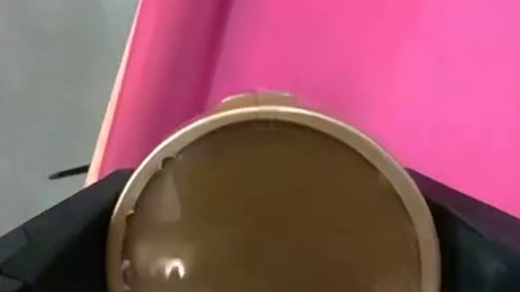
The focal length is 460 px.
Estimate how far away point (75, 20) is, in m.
1.265
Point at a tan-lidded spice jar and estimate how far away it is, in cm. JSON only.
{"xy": [272, 236], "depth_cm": 8.4}
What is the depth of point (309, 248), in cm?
8.3
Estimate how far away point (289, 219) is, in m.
0.084
